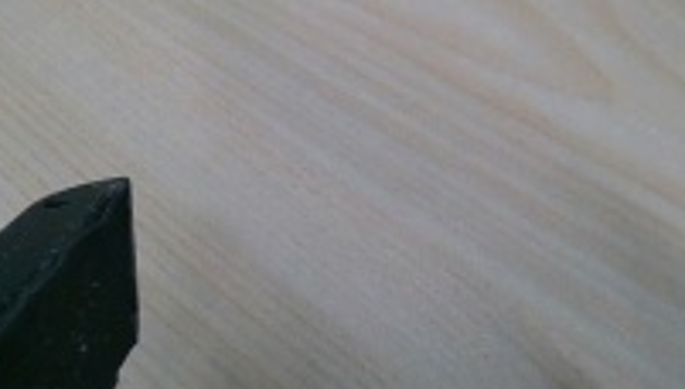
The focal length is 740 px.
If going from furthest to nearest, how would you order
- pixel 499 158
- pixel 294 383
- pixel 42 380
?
pixel 499 158
pixel 294 383
pixel 42 380

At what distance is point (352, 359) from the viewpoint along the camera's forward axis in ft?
0.407

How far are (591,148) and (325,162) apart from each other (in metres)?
0.052

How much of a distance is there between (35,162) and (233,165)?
3.7 cm

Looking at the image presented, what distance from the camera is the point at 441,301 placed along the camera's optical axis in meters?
0.129

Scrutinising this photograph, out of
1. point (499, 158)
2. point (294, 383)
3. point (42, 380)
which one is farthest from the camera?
point (499, 158)

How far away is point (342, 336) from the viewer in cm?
12.6

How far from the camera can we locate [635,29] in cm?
16.1

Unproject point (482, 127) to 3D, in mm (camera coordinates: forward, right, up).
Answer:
(147, 28, 13)

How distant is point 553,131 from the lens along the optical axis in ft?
0.483

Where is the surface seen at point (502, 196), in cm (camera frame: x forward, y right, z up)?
(14.0, 3.0, 0.0)

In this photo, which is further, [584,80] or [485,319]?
[584,80]

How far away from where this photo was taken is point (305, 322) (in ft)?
0.416

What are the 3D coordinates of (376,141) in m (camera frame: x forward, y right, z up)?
(0.145, 0.007, 0.010)

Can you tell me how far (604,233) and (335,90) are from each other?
0.059 m

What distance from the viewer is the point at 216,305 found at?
0.128 meters

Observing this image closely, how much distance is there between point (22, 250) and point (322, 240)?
6.7cm

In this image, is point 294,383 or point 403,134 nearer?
point 294,383

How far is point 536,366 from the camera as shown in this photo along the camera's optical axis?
4.89 inches

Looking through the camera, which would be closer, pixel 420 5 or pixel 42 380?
pixel 42 380

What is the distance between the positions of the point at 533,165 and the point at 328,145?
4.0cm

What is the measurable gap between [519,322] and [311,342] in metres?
0.036

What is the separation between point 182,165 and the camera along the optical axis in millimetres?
141
